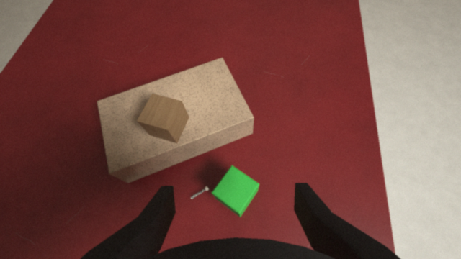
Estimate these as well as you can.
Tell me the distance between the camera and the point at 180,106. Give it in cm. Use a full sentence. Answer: From the lens, the point at 180,106 is about 22 centimeters away.
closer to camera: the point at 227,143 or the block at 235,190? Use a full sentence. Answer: For the point at 227,143 versus the block at 235,190, closer to the camera is the block at 235,190.
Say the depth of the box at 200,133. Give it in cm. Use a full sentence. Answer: In camera coordinates, the box at 200,133 has a depth of 23 centimeters.
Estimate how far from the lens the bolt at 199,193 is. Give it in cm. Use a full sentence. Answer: Seen from the camera, the bolt at 199,193 lies at a depth of 25 centimeters.
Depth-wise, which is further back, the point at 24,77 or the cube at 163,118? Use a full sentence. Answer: Between the point at 24,77 and the cube at 163,118, the more distant from the lens is the point at 24,77.
